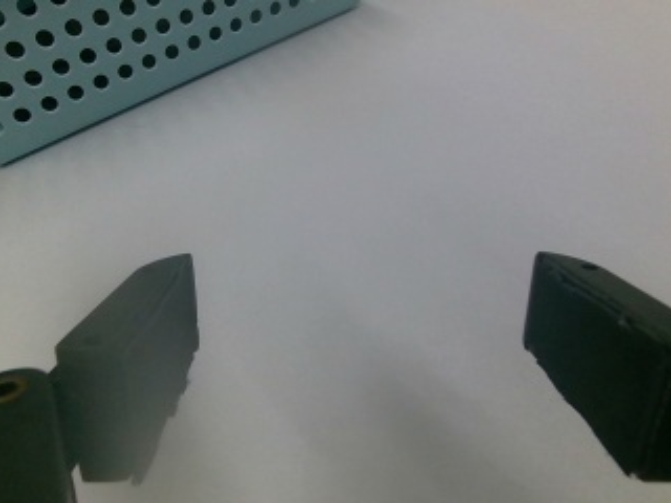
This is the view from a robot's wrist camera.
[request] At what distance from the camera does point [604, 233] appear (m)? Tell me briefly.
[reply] In camera coordinates, point [604, 233] has a depth of 0.190 metres.
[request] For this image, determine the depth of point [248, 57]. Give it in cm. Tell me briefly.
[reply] The estimated depth of point [248, 57] from the camera is 30.3 centimetres.
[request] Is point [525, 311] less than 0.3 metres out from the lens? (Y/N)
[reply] Y
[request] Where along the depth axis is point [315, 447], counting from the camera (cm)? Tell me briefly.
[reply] The distance between the lens and point [315, 447] is 14.6 centimetres.
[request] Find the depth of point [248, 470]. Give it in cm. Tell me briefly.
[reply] The estimated depth of point [248, 470] from the camera is 14.3 centimetres.
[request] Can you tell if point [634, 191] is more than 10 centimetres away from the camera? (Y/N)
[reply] Y
